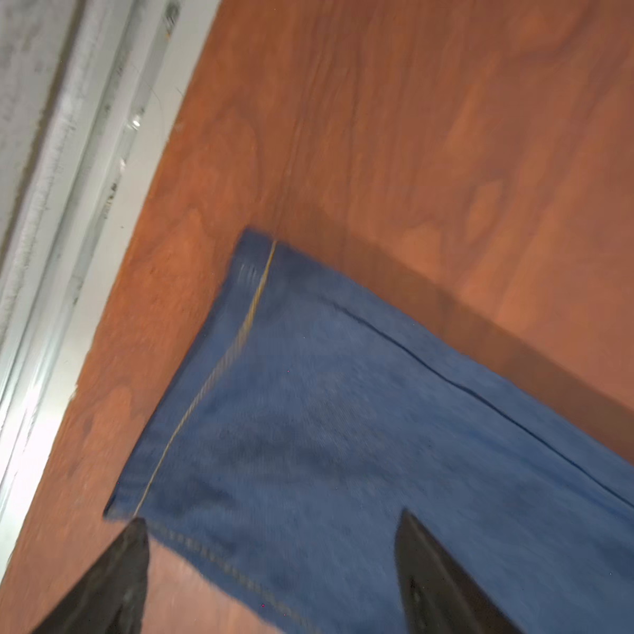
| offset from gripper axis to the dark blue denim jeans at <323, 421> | 2.6 centimeters to the right and 2.9 centimeters down |
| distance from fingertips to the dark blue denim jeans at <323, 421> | 8.5 centimeters |
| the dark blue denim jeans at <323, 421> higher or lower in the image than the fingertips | higher |
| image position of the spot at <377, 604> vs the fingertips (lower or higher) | lower |
